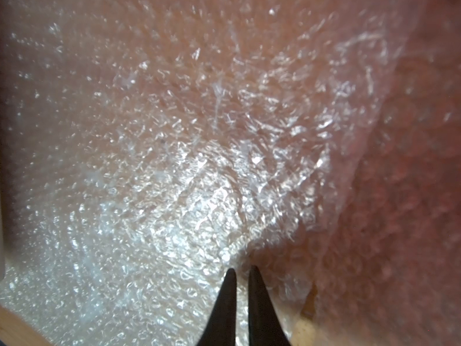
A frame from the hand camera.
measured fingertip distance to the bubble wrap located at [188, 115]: 0.079 metres
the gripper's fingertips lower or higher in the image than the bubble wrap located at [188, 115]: lower
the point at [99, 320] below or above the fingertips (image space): below
